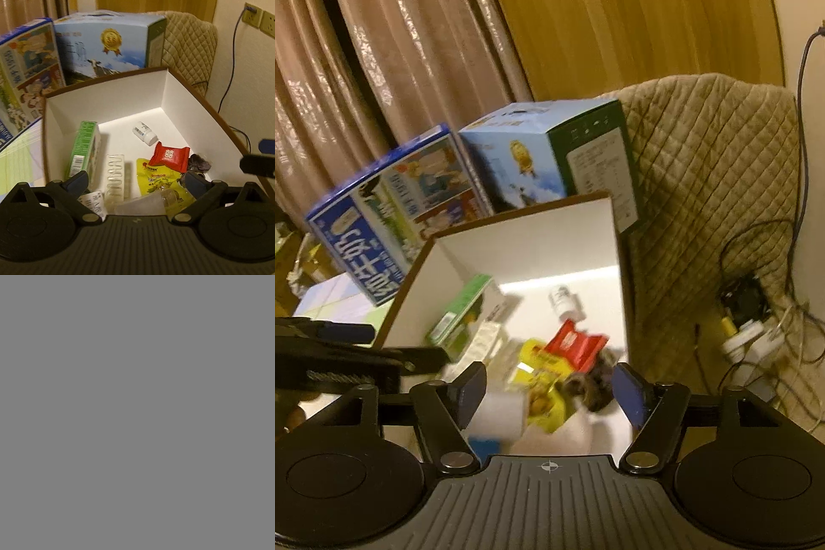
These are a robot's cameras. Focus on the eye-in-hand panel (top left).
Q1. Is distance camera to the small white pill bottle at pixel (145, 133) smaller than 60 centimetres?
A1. Yep.

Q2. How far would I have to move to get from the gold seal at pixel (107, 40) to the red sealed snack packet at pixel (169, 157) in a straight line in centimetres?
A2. 24.9

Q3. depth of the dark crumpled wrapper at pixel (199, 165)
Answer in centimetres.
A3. 24.9

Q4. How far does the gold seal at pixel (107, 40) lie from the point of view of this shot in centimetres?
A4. 26.2

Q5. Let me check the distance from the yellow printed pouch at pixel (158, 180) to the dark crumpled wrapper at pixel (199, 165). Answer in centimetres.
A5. 7.5

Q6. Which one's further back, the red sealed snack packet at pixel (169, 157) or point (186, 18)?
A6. point (186, 18)

